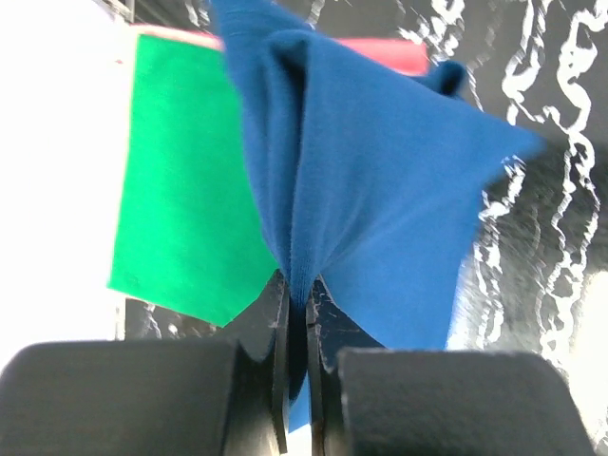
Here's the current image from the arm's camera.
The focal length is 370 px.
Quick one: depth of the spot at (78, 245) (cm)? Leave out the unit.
34.7
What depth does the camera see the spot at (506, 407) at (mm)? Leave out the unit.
30
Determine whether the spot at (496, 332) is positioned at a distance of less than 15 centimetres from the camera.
No.
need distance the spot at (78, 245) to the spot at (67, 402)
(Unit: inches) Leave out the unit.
14.7
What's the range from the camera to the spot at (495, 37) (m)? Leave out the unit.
0.291
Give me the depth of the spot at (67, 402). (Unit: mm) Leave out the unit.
30
